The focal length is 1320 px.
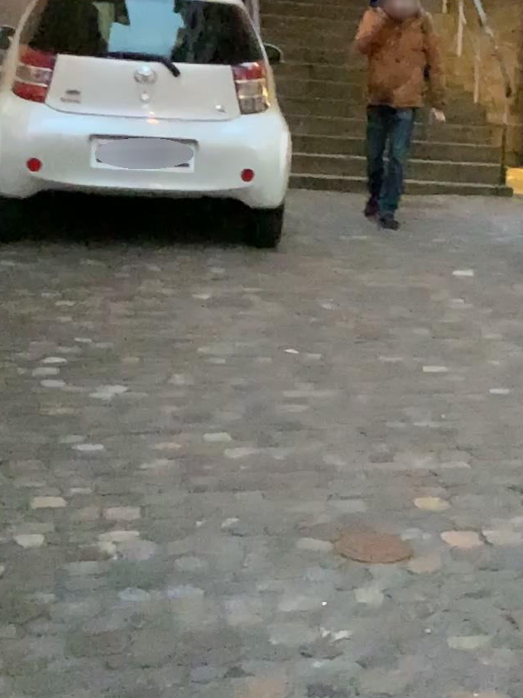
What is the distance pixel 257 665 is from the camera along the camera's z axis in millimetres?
2668

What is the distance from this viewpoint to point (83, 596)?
2.95m

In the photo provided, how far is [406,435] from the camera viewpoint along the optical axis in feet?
13.7

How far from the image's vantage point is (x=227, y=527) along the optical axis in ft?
11.1

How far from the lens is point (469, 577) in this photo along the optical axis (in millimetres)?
3116
